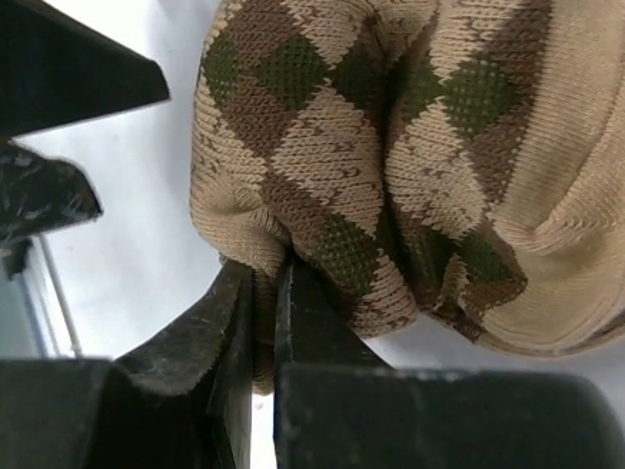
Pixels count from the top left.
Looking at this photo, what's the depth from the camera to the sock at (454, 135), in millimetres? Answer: 105 millimetres
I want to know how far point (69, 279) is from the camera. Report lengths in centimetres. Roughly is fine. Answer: 38 centimetres
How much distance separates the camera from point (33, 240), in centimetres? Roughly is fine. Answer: 44 centimetres
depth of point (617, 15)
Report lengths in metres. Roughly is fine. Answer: 0.08 metres
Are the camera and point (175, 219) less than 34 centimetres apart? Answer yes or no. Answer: Yes
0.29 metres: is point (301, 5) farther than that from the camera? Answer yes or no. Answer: No
